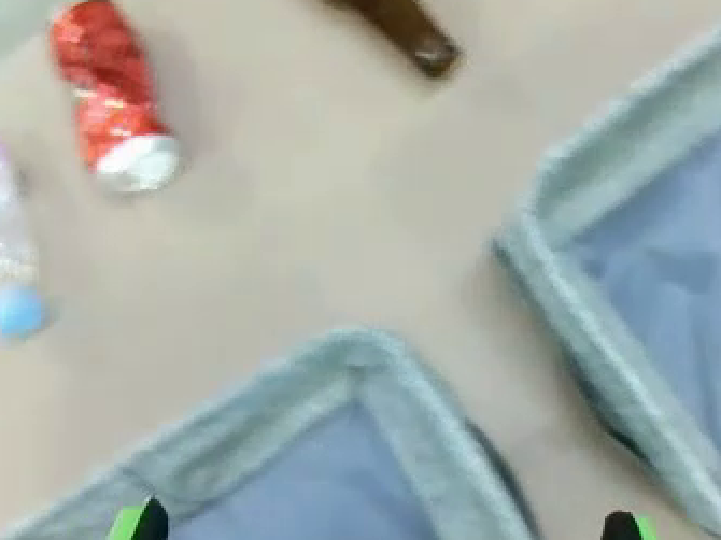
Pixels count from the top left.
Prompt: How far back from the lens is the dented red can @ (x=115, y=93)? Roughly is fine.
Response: It's roughly 44 cm from the lens.

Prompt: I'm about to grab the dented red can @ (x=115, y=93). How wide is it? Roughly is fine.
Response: I'd estimate 5 cm.

